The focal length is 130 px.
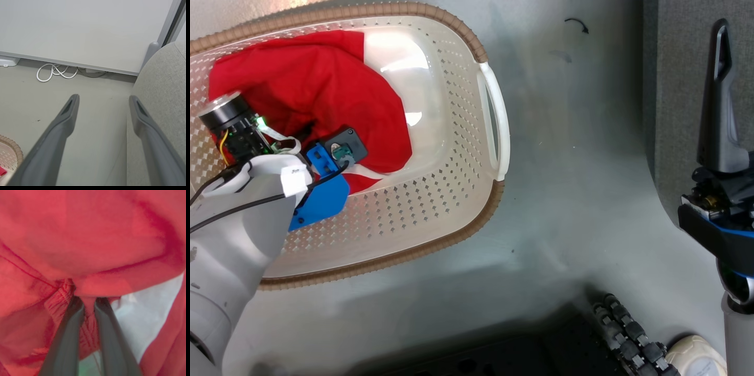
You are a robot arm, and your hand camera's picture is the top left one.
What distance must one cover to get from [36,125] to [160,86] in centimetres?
41.6

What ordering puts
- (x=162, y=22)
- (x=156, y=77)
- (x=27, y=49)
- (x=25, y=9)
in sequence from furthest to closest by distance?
(x=27, y=49), (x=25, y=9), (x=162, y=22), (x=156, y=77)

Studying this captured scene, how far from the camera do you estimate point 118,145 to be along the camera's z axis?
16.55 inches

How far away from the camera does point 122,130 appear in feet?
1.520

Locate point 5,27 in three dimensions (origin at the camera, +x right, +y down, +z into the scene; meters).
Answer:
(-0.379, -0.283, 0.566)

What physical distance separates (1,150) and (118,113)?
0.384m

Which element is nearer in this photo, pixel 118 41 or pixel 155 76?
pixel 155 76

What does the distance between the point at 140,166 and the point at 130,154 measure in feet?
0.214

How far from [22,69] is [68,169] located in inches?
21.83

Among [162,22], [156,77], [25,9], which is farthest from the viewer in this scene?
[25,9]

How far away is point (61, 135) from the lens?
0.249 feet

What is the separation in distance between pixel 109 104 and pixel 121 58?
222 millimetres

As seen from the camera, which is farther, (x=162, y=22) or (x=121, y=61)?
(x=121, y=61)

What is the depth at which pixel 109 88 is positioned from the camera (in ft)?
2.082

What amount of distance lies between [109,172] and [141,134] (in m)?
0.346

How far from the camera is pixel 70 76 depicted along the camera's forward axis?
673 millimetres

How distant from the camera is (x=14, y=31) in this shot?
1.875ft

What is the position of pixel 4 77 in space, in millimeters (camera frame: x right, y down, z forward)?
(-420, -72, 629)

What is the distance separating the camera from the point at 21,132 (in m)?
0.432

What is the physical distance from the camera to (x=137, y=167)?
20.0 cm

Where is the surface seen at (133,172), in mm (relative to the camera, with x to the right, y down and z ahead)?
(70, 138, 212)

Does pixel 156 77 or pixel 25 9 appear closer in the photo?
pixel 156 77

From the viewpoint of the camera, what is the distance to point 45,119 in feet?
1.563
